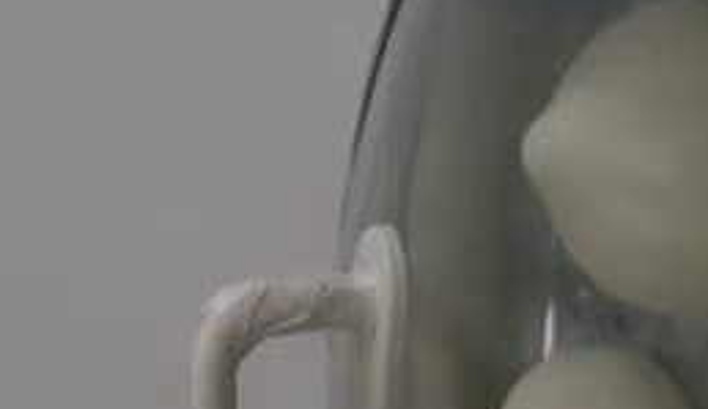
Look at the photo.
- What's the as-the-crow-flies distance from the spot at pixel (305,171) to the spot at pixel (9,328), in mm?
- 211 millimeters
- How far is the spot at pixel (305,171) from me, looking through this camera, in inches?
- 23.2 inches
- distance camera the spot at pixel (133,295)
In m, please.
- 0.542 meters
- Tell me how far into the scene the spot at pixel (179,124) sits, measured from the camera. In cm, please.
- 57.4 centimeters
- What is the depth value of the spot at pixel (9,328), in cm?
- 50.8 centimeters
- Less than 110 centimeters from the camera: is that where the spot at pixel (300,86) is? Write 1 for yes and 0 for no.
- 1
